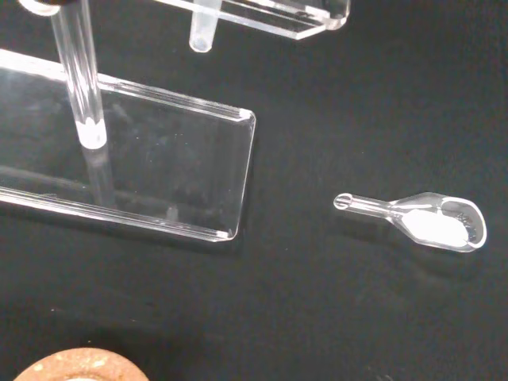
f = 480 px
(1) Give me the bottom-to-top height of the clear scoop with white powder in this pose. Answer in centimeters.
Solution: 2.3 cm
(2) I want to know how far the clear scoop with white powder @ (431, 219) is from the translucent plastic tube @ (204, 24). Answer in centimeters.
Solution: 21.1 cm
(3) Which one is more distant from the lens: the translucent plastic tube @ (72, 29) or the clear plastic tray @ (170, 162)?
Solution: the clear plastic tray
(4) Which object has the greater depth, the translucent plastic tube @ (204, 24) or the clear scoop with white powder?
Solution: the clear scoop with white powder
